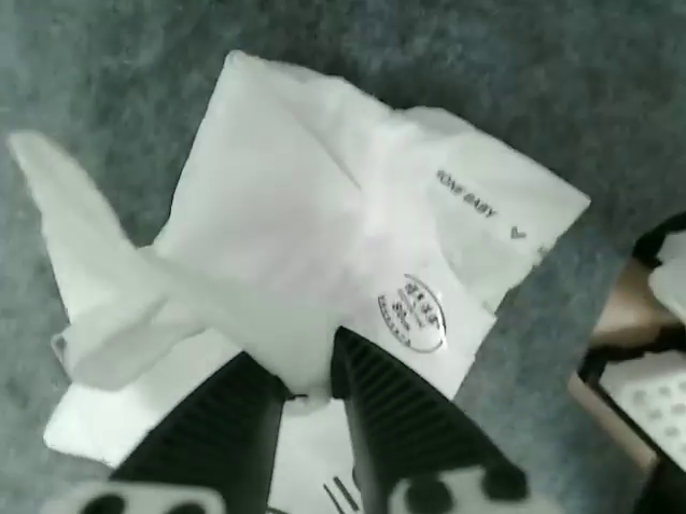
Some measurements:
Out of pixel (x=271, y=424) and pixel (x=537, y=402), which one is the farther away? Pixel (x=537, y=402).
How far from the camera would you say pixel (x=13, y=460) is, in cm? 22.6 centimetres.
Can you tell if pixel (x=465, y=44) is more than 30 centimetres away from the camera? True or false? False.
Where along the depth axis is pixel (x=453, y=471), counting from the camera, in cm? 8.3 centimetres.
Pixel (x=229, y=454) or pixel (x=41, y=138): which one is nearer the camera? Pixel (x=229, y=454).
